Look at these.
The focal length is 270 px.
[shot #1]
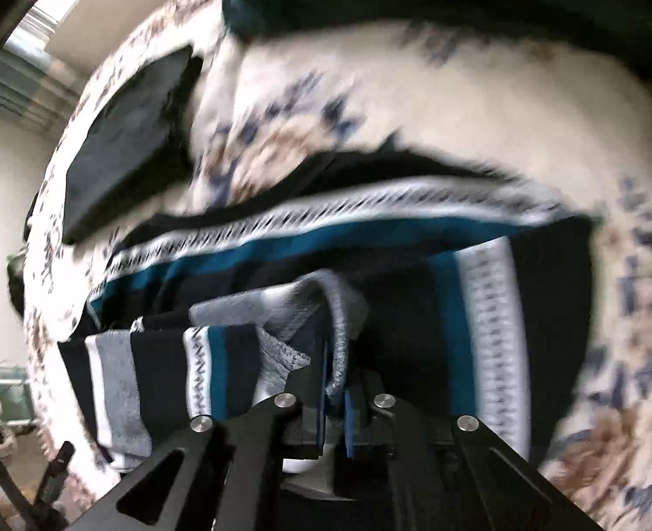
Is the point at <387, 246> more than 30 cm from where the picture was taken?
no
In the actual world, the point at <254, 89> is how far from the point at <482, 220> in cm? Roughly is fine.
approx. 26 cm
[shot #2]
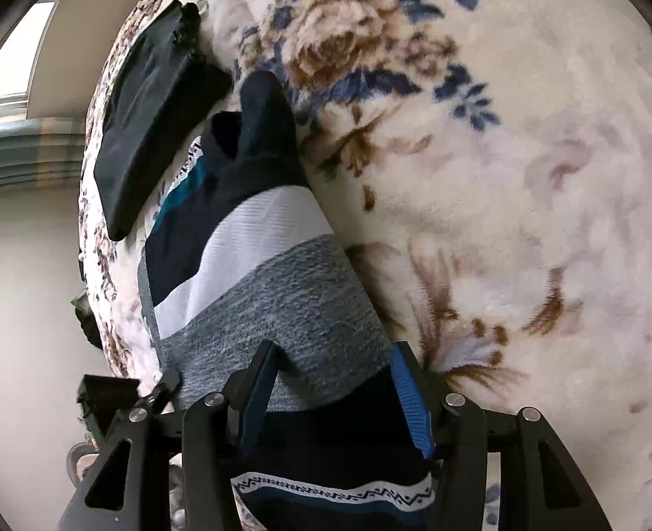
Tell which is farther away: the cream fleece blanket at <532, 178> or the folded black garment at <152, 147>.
the folded black garment
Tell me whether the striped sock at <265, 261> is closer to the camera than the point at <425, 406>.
no
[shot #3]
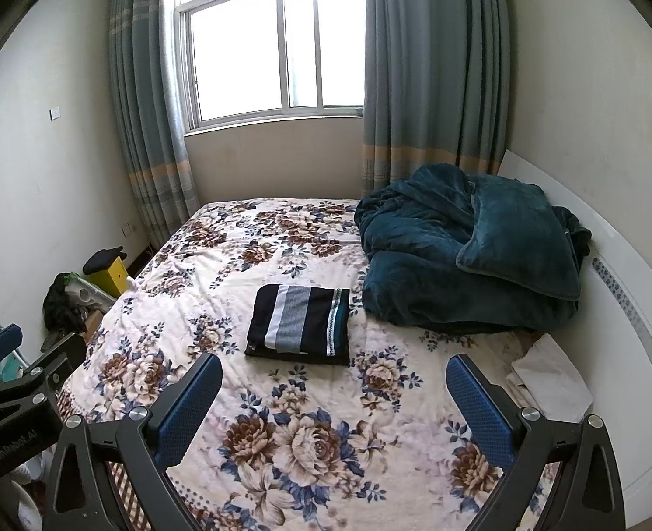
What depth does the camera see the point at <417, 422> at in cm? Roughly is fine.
approx. 61 cm
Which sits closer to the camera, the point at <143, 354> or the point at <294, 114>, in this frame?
the point at <143, 354>
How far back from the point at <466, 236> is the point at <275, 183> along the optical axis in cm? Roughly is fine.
approx. 99 cm
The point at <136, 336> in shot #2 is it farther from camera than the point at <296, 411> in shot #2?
yes
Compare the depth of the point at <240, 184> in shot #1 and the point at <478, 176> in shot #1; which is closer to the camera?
the point at <478, 176> in shot #1
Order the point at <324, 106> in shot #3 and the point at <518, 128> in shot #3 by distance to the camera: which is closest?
the point at <518, 128> in shot #3
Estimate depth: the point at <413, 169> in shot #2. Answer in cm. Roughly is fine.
approx. 13 cm
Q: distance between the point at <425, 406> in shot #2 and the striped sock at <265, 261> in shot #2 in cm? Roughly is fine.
approx. 9 cm
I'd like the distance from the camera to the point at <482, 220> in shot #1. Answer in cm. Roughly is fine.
approx. 15 cm
